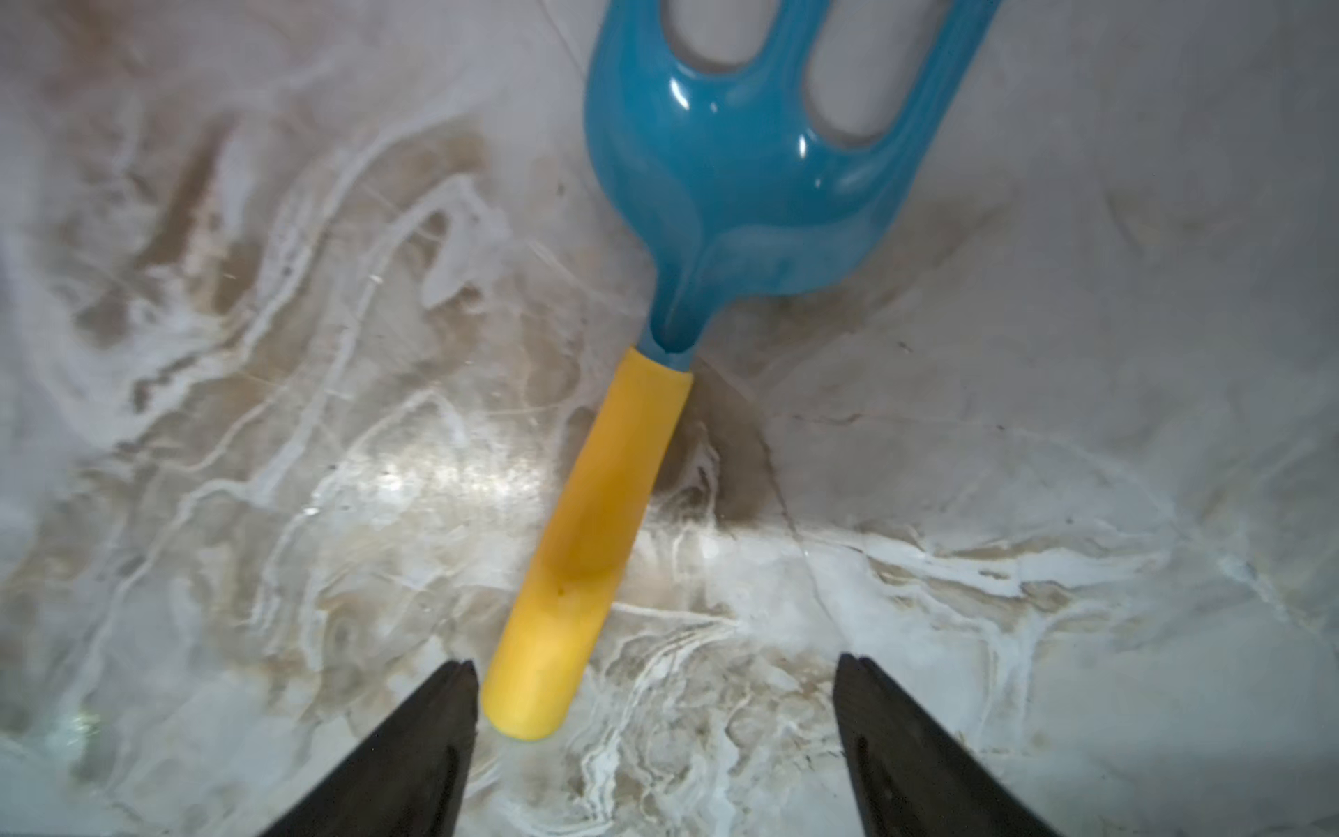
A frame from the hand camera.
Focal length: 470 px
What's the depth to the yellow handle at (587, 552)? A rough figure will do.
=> ~11 centimeters
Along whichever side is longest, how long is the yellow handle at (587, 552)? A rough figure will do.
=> ~10 centimeters
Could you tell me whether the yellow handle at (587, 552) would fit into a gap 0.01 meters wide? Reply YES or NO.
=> NO
